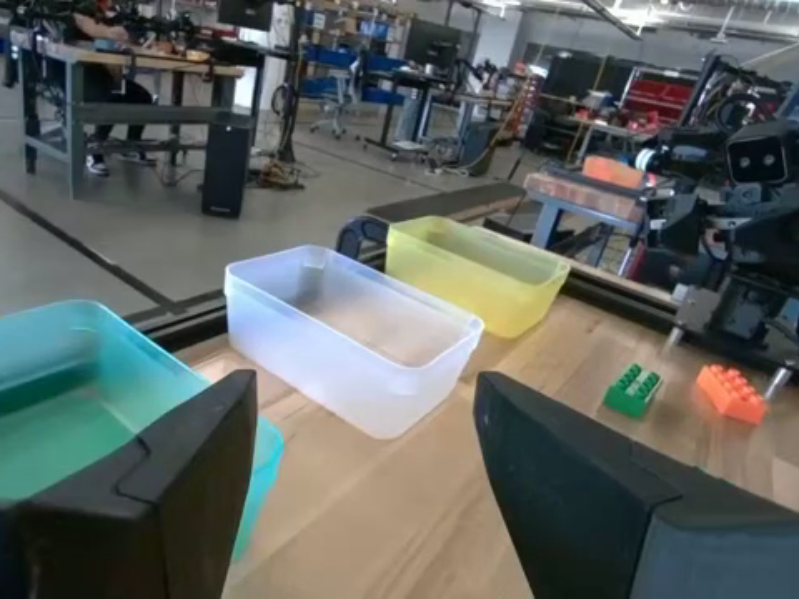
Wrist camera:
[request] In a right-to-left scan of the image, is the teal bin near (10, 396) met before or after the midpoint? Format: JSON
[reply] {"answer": "after"}
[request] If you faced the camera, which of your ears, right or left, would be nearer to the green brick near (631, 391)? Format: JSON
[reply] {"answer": "left"}
